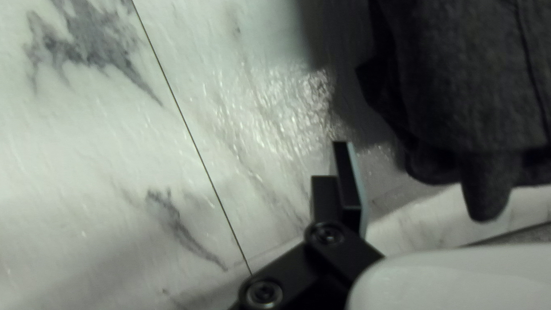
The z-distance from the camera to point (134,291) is 242 mm.
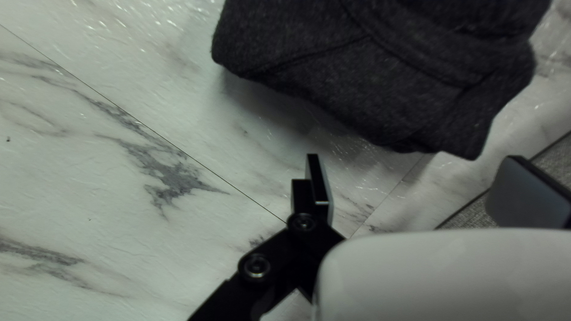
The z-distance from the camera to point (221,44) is 175 mm.
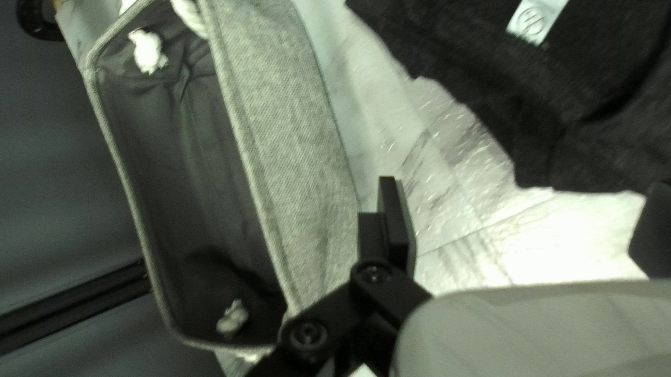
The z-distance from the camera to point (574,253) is 299 mm.
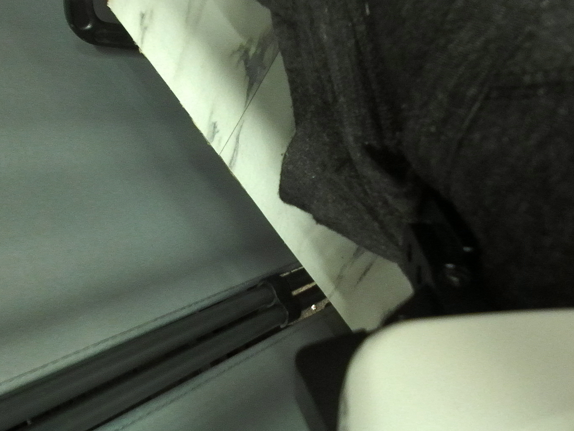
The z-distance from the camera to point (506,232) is 111 mm.
